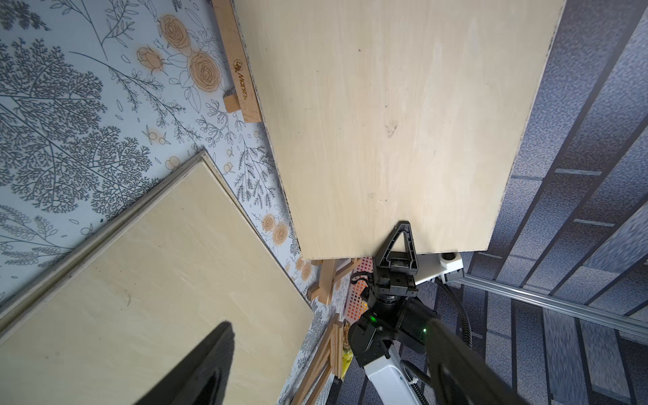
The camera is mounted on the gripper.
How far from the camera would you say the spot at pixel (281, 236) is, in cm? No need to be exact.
~43 centimeters
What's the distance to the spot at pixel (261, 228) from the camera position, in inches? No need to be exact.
~15 inches
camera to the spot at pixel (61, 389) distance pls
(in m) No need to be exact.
~0.19 meters
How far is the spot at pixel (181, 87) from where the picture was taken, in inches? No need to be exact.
~10 inches
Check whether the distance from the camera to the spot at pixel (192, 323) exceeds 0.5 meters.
no
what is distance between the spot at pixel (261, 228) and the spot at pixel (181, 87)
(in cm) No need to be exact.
~21 centimeters
